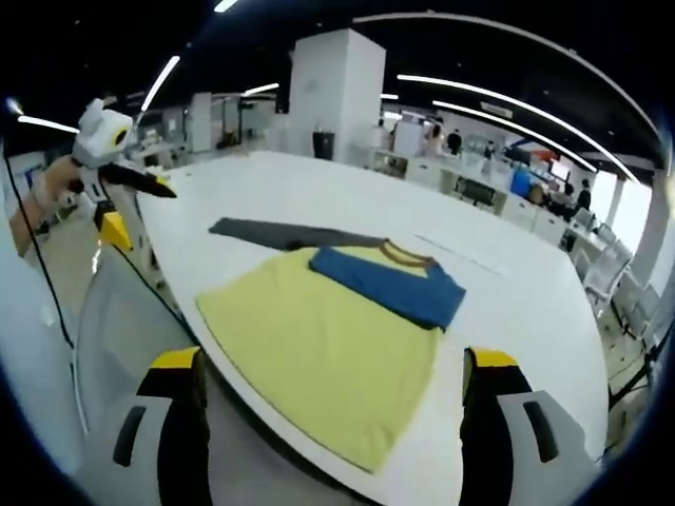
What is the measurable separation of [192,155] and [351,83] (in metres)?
5.397

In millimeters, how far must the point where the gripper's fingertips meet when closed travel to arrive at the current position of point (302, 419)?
161

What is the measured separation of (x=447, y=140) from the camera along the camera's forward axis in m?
5.401

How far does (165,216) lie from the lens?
608 millimetres

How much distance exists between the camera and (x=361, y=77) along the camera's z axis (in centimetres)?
243.2

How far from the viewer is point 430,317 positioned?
1.110 feet

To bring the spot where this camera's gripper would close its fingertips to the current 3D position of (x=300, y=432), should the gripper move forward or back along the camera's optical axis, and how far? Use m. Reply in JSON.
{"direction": "forward", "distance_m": 0.060}

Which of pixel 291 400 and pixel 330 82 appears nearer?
pixel 291 400

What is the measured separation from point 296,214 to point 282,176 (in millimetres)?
478

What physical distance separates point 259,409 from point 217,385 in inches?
2.65

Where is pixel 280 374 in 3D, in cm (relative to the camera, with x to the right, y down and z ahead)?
(-6.8, 15.5, 25.0)

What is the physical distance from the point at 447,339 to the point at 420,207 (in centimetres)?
62.5

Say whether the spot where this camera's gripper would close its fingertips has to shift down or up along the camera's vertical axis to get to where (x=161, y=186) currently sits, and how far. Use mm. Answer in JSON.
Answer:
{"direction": "up", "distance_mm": 160}

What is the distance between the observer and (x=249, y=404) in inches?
8.23

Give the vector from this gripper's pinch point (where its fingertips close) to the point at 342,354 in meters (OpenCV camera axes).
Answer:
(0.001, 0.084, 0.157)

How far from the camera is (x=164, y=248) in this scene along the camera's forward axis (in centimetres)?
45.4

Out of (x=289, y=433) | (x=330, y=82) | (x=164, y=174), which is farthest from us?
(x=330, y=82)

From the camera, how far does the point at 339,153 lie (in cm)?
283.3

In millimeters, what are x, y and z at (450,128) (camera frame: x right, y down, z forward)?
(4376, -4671, 6542)

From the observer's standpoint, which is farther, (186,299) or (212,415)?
(186,299)

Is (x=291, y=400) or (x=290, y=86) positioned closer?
(x=291, y=400)

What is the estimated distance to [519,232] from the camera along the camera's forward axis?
764mm

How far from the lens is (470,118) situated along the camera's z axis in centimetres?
587.6

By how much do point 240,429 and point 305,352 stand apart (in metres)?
0.140

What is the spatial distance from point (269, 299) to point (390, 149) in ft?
8.878

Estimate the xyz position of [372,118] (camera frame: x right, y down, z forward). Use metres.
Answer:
(0.616, -2.111, 3.011)

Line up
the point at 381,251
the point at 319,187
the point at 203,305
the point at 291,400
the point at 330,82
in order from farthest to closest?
the point at 330,82, the point at 319,187, the point at 381,251, the point at 203,305, the point at 291,400
